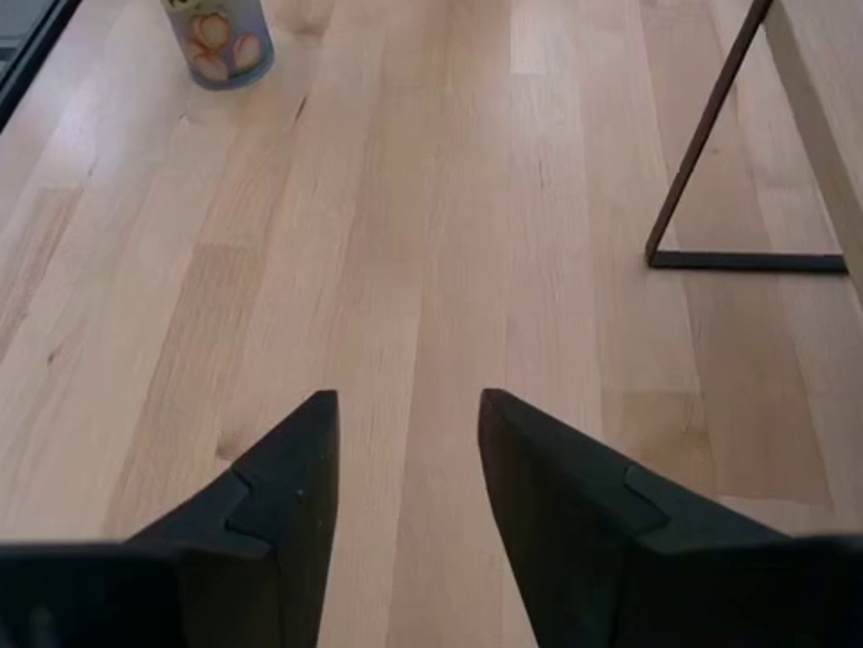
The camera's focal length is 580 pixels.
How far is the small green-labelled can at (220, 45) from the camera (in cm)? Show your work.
Real span ≈ 6.5 cm
Opposite edges: (180, 45), (272, 45)
Apparent span = 272 − 180 = 92 px
Distance = focal length × real span ÷ apparent span = 580 × 6.5 ÷ 92 = 41.0 cm
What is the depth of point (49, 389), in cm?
32.7
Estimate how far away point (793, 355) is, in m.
0.290
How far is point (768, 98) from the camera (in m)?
0.374
